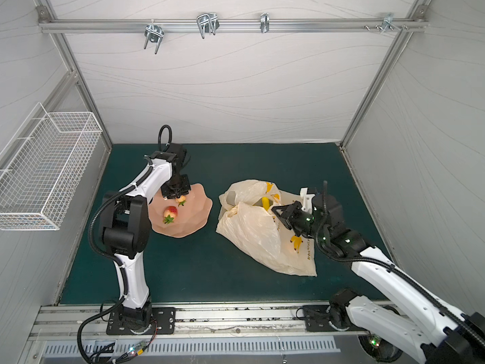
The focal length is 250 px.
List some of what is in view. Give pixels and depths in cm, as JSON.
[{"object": "aluminium base rail", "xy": [278, 321], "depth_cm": 76.6}]
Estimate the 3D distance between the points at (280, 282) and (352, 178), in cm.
60.1
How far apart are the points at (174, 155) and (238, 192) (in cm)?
32.2
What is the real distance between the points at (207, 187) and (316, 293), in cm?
52.9
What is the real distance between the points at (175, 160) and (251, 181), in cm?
35.8
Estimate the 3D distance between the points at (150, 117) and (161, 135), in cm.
28.4
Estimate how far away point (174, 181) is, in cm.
79.7
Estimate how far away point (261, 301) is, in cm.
79.8
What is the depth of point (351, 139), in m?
1.239
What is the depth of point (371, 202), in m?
1.089
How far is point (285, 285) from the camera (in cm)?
83.0
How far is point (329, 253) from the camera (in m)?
0.570
